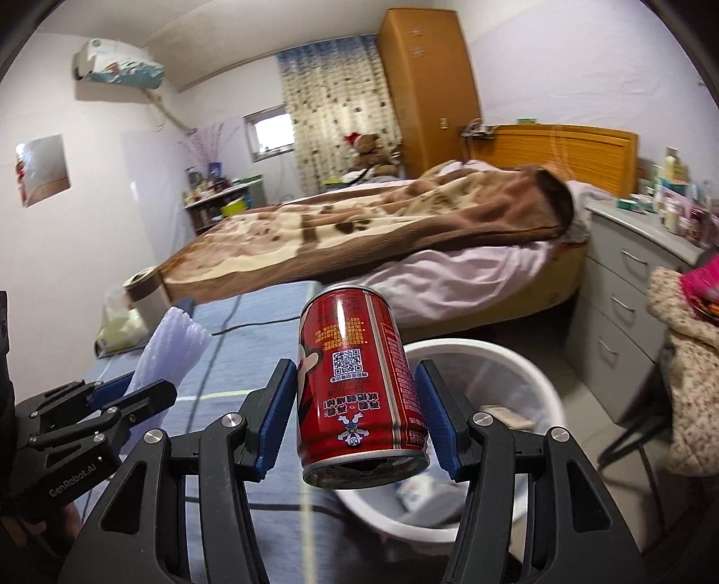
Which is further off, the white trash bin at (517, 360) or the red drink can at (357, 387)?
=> The white trash bin.
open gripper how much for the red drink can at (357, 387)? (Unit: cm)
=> 4.4cm.
